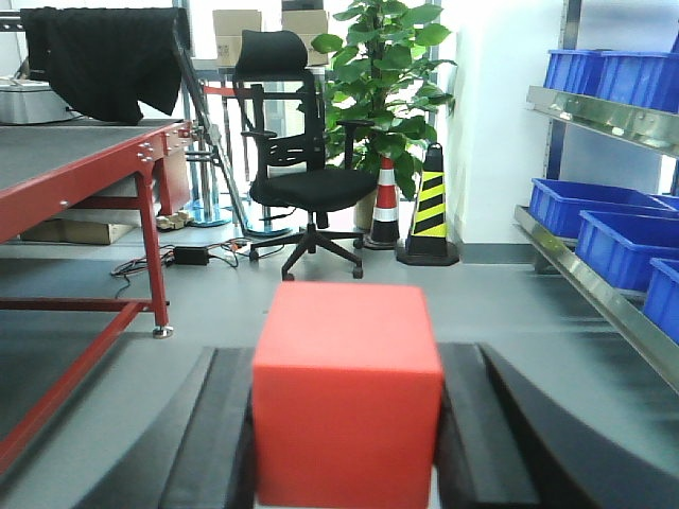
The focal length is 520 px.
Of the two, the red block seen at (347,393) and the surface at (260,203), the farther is the surface at (260,203).
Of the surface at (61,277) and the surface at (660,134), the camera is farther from the surface at (61,277).
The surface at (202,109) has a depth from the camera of 2.35 m.
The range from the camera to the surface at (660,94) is 1.51 m.
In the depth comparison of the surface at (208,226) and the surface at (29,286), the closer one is the surface at (29,286).
